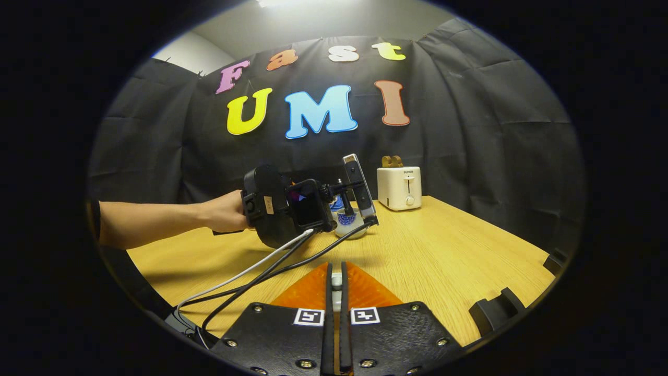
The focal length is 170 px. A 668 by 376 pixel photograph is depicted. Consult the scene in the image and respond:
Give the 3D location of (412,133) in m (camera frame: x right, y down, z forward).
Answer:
(0.386, -0.329, 0.712)

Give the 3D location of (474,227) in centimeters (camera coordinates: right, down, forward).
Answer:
(35.2, 10.0, 29.8)

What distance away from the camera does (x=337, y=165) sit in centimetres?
74.6

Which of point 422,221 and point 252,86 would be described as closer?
point 422,221

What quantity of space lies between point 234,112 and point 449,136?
3.834 ft

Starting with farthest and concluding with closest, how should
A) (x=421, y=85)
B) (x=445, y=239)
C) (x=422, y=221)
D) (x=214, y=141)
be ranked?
(x=214, y=141) → (x=421, y=85) → (x=422, y=221) → (x=445, y=239)

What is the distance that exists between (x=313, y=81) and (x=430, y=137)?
70.0 centimetres

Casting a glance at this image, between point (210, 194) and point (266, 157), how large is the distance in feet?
1.48

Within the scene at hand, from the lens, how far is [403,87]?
2.231ft

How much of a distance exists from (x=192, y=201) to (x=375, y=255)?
1.07m

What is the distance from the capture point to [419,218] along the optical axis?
0.44 m

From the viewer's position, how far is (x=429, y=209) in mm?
513

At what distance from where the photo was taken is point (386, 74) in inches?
26.57

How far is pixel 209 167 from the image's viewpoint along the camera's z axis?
0.77 metres

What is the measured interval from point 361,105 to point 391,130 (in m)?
0.20

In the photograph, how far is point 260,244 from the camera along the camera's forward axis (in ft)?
1.13

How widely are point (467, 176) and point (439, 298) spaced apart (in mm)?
702

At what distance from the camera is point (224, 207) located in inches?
7.66

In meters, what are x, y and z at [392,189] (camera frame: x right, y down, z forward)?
(0.192, -0.011, 0.530)

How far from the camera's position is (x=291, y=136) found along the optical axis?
738mm

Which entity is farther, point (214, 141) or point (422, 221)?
point (214, 141)

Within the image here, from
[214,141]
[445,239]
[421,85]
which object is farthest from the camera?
[214,141]

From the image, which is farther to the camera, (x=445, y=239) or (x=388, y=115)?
(x=388, y=115)
